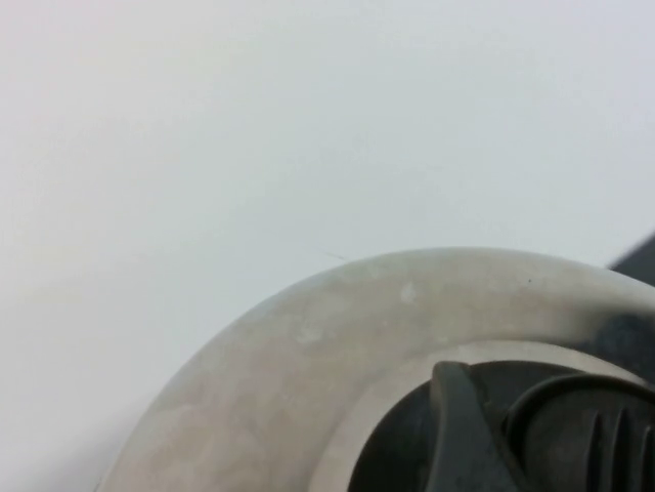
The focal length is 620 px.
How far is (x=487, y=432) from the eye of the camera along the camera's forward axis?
85 millimetres

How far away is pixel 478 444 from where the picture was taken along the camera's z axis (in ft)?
0.27

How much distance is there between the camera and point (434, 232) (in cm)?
48.6
